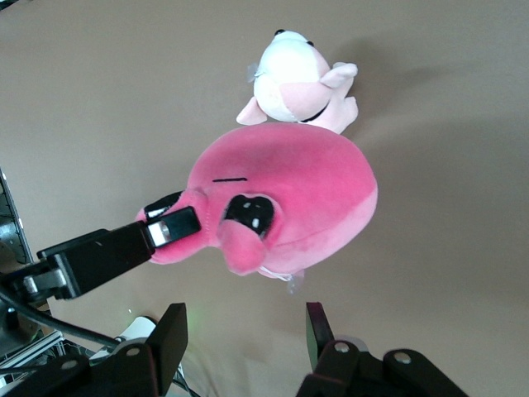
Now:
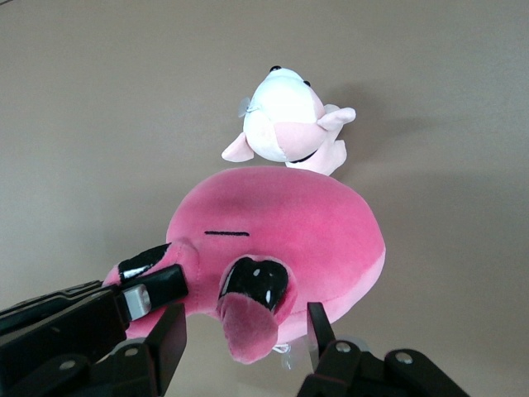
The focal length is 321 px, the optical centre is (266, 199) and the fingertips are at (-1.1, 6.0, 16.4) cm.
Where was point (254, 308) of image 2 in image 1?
[241, 230]
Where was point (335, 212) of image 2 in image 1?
[323, 156]
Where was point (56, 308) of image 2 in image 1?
[100, 234]
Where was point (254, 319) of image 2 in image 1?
[242, 238]
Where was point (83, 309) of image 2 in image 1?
[118, 233]
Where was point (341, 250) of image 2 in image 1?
[328, 188]
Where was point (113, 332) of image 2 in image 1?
[142, 250]
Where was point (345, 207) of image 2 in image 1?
[333, 152]
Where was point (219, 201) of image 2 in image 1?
[223, 154]
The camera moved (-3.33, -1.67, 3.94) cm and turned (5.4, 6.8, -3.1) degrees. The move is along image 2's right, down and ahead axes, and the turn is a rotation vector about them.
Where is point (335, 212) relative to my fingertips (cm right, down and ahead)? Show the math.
Match in image 1: (323, 156)
Lens distortion: small
Corrected for the turn = (323, 156) rotated by (-5.4, -6.8, 3.1) degrees = (285, 189)
Shift in x = 285 - 335 = -50 px
Pixels from centre = 285 - 266 = 19 px
Depth = (focal length × move right - pixels from centre × move ahead) / shift = (321 × (-3.33) - 19 × 3.94) / (-50) = (-1068.93 - 74.86) / (-50) = -1143.79 / (-50) = 22.9 cm
Right of the camera = (x - centre x) × depth / focal length = (335 - 266) × 22.9 / 321 = 4.9 cm
Down from the camera = (y - centre y) × depth / focal length = (212 - 199) × 22.9 / 321 = 0.9 cm
From the fingertips = (right, down, depth) - fingertips = (4.9, 0.9, 22.9) - (-1.1, 6.0, 16.4) = (6.0, -5.1, 6.5) cm
Would the fingertips close on that exact spot? no
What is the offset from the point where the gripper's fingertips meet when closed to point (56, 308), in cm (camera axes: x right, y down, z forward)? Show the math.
Match in image 1: (100, 234)
Lens distortion: small
Corrected for the turn = (100, 234) rotated by (-5.4, -6.8, 3.1) degrees = (43, 258)
Shift in y = 258 - 308 = -50 px
Pixels from centre = 258 - 199 = 59 px
Depth = (focal length × move down - pixels from centre × move ahead) / shift = (321 × (-1.67) - 59 × 3.94) / (-50) = (-536.07 - 232.46) / (-50) = -768.53 / (-50) = 15.4 cm
Right of the camera = (x - centre x) × depth / focal length = (56 - 266) × 15.4 / 321 = -10.1 cm
Down from the camera = (y - centre y) × depth / focal length = (308 - 199) × 15.4 / 321 = 5.2 cm
From the fingertips = (right, down, depth) - fingertips = (-10.1, 5.2, 15.4) - (-1.1, 6.0, 16.4) = (-9.0, -0.8, -1.0) cm
Would the fingertips close on that exact spot? no
